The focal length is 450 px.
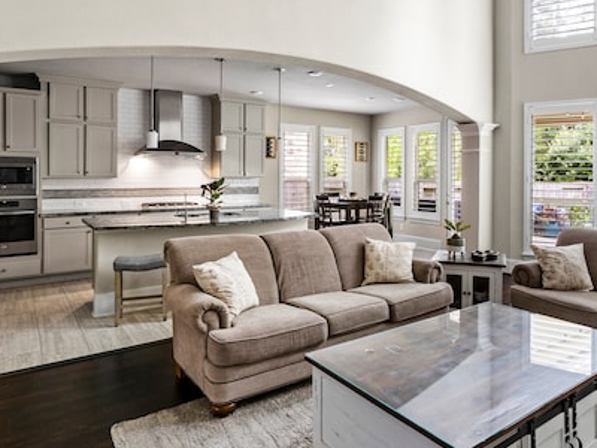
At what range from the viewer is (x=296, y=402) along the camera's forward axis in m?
2.84

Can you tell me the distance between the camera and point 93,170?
6592mm

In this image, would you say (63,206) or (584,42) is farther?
(63,206)

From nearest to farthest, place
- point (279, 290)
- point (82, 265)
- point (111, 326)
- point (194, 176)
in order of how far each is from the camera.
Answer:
point (279, 290) → point (111, 326) → point (82, 265) → point (194, 176)

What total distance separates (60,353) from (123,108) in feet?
14.6

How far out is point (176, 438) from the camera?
2.53m

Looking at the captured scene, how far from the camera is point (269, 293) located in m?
3.46

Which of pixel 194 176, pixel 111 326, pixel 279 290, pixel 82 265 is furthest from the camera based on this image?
pixel 194 176

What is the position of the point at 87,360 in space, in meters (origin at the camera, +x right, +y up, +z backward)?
(-1.54, -0.99, -3.58)

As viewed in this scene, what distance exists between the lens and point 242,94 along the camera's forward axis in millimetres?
7540

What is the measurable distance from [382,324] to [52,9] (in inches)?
127

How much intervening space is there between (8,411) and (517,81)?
19.5 feet

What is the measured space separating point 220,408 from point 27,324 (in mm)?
2657

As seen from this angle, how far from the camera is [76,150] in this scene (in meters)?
6.45

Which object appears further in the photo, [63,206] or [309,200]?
[309,200]

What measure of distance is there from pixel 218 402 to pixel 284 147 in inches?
249

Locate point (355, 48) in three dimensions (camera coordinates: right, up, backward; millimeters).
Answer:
(582, 1763, -4404)

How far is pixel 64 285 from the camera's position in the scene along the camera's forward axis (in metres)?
6.03

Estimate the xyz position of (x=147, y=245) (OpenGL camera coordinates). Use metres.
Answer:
(-1.53, -0.21, -4.84)

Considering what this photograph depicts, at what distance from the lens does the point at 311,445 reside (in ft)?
7.84

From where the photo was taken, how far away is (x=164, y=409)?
2.84 m

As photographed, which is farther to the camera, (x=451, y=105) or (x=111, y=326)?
(x=451, y=105)

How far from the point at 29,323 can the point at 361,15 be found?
14.2 feet
